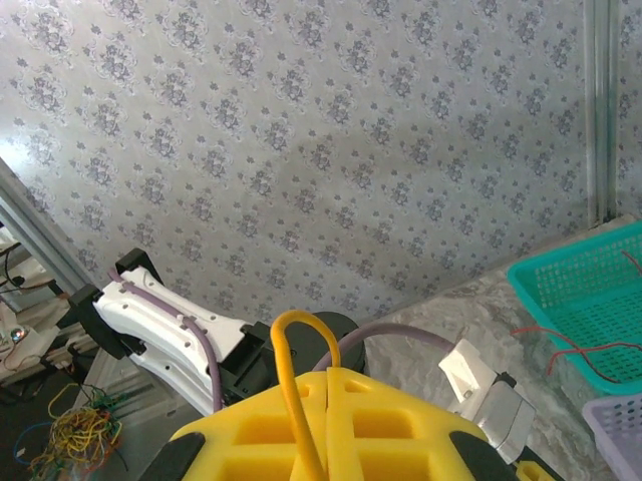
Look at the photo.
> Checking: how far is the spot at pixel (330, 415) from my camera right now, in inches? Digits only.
2.7
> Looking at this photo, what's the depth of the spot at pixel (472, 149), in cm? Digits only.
74.2
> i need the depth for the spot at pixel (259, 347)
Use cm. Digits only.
34.9
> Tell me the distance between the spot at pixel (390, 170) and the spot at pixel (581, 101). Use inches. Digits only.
15.3
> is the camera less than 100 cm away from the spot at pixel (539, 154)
yes
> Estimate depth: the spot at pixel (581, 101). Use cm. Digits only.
73.5
